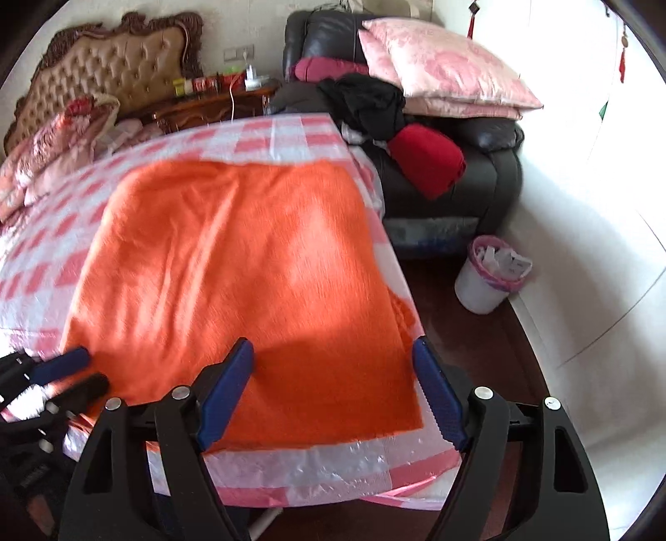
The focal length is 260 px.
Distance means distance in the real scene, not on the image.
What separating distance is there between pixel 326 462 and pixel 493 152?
94.2 cm

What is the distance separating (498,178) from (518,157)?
0.181m

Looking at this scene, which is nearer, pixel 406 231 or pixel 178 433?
pixel 178 433

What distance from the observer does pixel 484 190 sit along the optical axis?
69.4cm

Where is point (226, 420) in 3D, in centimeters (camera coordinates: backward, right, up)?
(-7.4, -3.8, -5.2)

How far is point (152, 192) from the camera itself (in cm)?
17.8

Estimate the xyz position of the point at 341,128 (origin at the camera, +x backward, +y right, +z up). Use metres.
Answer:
(-0.654, 0.021, 0.418)

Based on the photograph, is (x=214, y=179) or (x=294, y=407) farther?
(x=214, y=179)

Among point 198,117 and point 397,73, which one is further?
point 198,117

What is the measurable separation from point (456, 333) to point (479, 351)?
115 millimetres

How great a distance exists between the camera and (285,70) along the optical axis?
2.935 feet

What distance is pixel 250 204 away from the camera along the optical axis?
18.2 cm

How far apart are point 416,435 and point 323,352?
0.078 meters

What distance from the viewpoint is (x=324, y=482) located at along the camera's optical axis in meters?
0.103

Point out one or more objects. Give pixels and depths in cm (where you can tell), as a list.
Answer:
- headboard [113, 71]
- black sofa [470, 175]: 66.1 cm
- white bin [487, 275]: 72.0 cm

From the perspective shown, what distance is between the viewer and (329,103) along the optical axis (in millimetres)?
622

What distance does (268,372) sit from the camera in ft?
0.362

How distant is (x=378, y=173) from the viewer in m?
0.631
